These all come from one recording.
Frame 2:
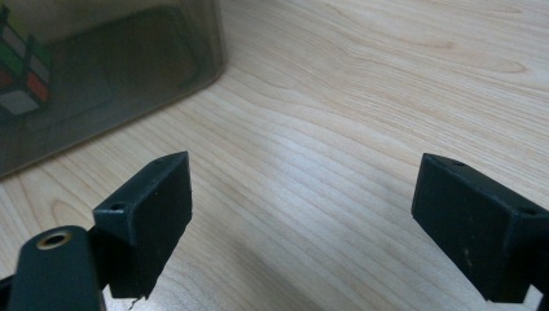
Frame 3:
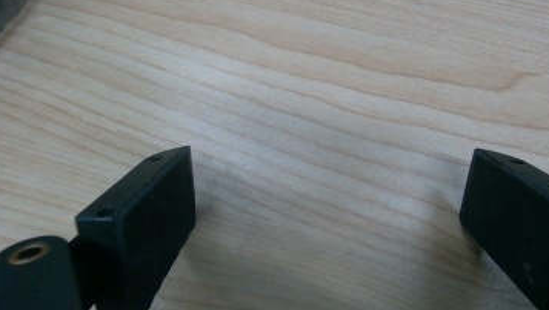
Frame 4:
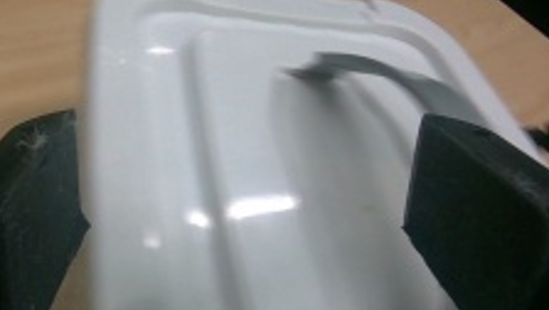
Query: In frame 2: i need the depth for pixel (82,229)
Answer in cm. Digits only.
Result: 6.1
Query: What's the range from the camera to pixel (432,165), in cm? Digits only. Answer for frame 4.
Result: 10.3
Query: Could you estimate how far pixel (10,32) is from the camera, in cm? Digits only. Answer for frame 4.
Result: 34.9
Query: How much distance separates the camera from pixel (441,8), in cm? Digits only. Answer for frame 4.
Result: 58.3
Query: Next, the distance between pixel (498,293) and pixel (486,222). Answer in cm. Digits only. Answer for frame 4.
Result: 1.1
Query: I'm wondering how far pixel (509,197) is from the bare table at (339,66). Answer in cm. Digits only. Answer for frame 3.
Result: 7.6
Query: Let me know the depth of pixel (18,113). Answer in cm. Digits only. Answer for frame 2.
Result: 15.8
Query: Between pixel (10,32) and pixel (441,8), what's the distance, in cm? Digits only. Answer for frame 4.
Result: 43.2
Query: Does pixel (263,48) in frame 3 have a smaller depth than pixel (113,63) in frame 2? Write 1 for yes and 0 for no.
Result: 1
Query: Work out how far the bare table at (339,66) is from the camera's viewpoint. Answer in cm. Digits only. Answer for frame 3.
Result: 12.6
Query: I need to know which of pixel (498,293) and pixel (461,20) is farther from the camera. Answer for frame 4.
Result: pixel (461,20)
